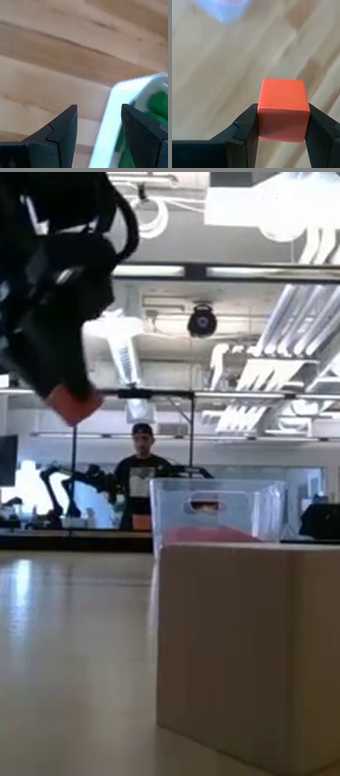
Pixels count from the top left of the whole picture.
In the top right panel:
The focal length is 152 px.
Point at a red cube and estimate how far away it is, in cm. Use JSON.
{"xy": [283, 109], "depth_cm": 8.6}
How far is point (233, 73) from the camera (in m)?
0.232
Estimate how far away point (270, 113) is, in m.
0.087
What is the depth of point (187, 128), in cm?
21.4
